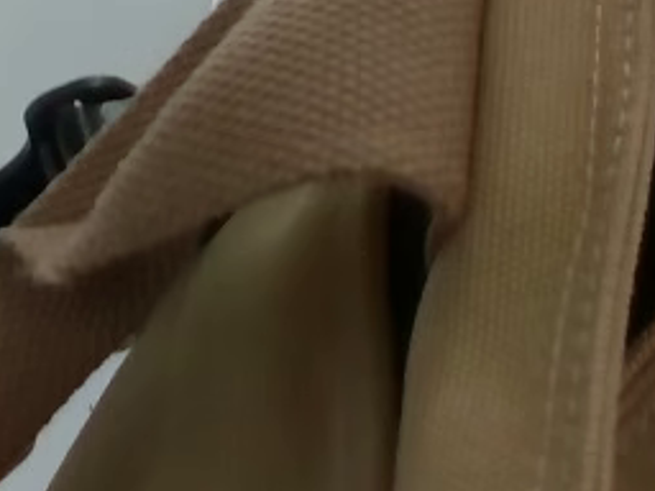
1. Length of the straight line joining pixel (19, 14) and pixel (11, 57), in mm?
approximately 25 millimetres
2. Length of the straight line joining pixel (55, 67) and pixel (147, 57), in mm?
approximately 64 millimetres
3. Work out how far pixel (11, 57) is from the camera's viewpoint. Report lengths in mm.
approximately 856 millimetres
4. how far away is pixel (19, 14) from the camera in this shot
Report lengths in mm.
approximately 859 millimetres
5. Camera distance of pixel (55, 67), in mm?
approximately 874 millimetres
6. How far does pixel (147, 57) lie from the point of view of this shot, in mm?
approximately 914 millimetres
